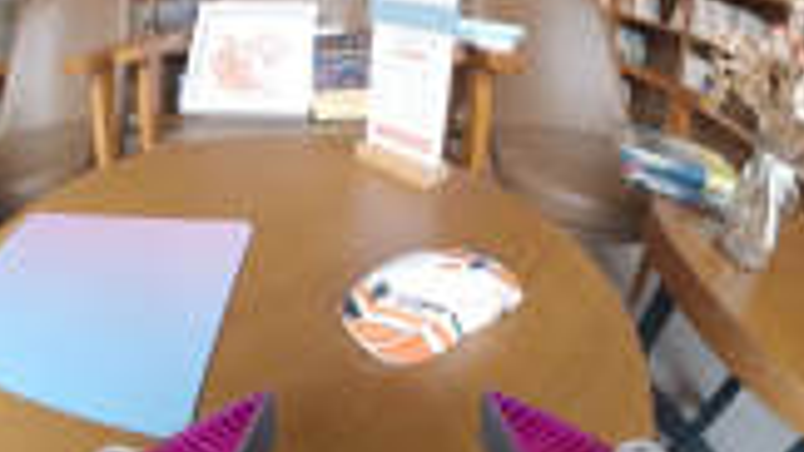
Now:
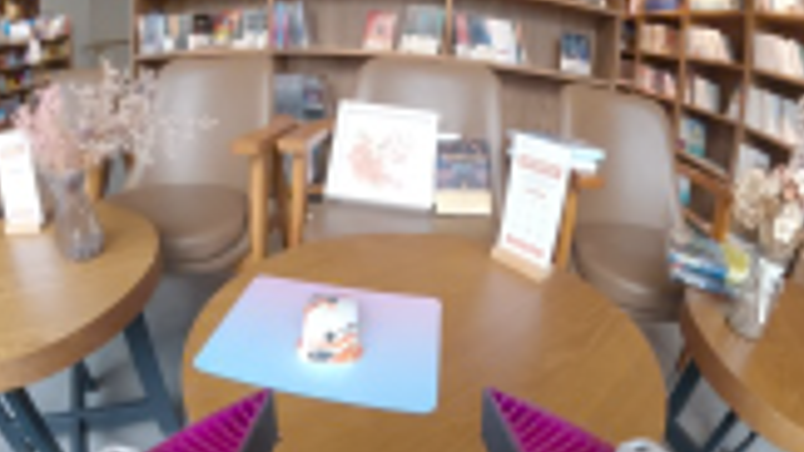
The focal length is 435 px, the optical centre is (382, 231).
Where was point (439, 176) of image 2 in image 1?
[318, 76]
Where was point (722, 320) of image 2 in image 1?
[709, 242]
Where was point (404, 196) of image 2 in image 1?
[276, 103]
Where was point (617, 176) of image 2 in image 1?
[546, 70]
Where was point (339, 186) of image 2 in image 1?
[200, 99]
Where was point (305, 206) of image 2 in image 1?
[157, 126]
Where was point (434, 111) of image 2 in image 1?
[311, 2]
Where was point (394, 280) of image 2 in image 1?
[200, 199]
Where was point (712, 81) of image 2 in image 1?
out of view
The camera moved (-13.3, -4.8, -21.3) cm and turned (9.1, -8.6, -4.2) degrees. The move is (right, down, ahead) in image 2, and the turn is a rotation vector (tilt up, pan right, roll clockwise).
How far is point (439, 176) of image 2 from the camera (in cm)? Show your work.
Match in image 1: (318, 76)
Lens distortion: too large to triangulate
Estimated depth ≈ 116.7 cm
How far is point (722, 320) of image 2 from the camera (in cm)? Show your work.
Match in image 1: (709, 242)
Lens distortion: too large to triangulate
Estimated depth ≈ 55.2 cm
